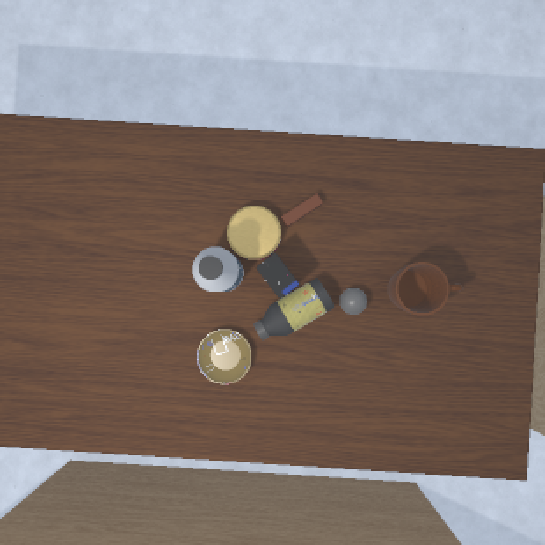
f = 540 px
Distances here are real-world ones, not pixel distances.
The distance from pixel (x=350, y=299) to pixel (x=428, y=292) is 0.13m.
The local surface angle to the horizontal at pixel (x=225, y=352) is 0°.
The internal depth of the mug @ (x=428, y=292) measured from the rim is 0.08m.
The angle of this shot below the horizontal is 88°.
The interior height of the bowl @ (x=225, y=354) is 0.02m.
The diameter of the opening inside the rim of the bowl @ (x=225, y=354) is 0.08m.
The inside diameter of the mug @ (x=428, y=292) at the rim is 0.07m.
